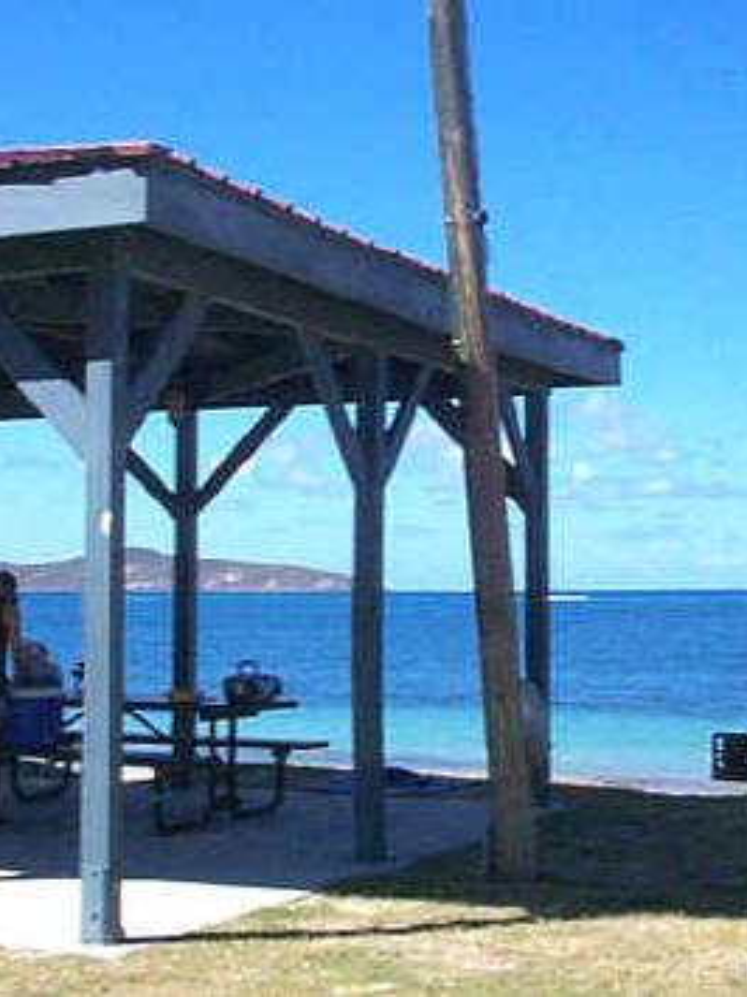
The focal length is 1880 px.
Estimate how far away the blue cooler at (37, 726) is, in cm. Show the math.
Edge pixels: (3, 722), (64, 722)
Physical size ≈ 31.5 cm
Apparent size = 64 − 3 = 61 px
Depth = focal length × physical size / apparent size = 1880 × 31.5 / 61 = 970.8 cm
